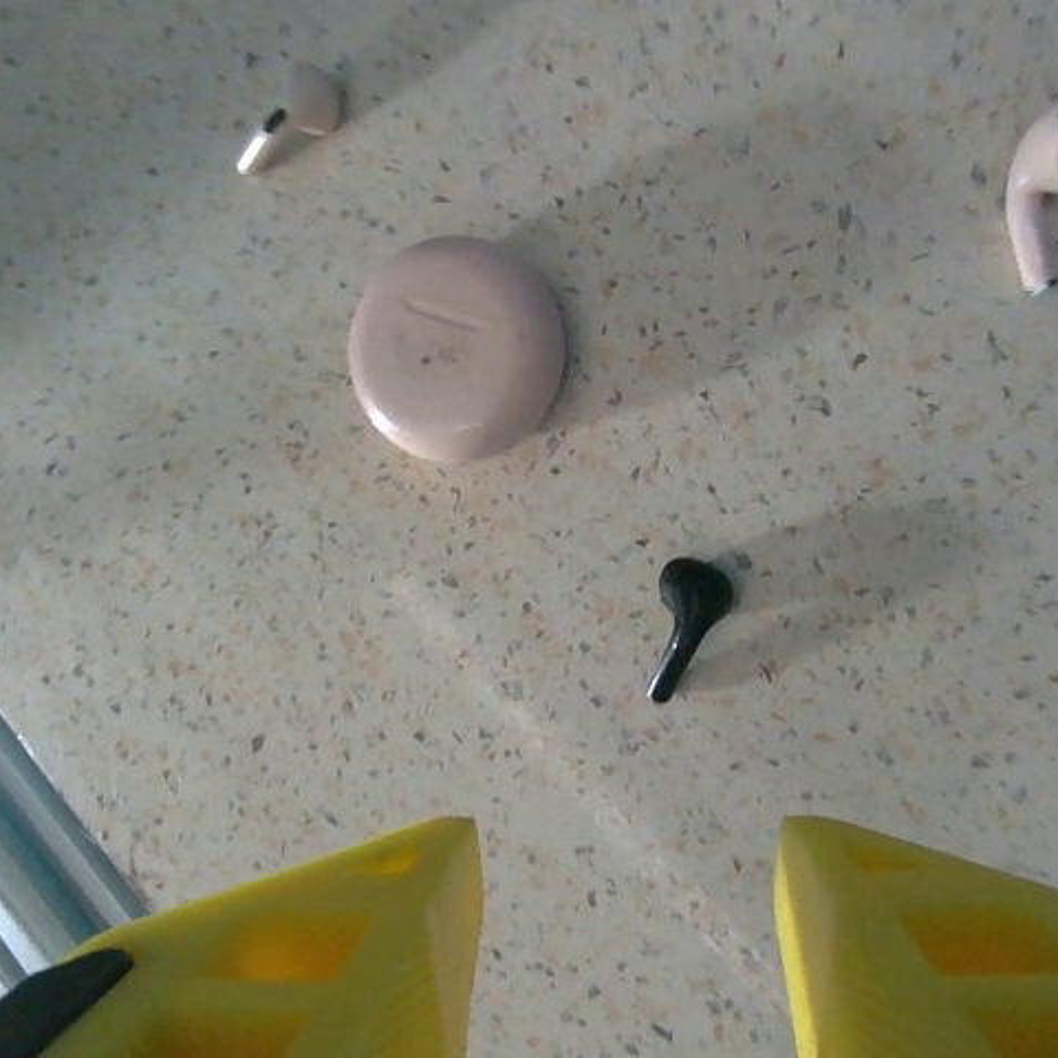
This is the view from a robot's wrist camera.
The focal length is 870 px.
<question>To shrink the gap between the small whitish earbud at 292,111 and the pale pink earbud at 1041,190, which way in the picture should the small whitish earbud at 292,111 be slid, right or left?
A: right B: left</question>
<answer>A</answer>
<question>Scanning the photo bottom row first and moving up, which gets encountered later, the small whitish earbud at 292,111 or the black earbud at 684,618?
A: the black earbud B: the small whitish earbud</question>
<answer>B</answer>
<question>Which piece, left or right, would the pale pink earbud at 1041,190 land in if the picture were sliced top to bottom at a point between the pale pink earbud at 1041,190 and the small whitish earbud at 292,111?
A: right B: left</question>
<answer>A</answer>
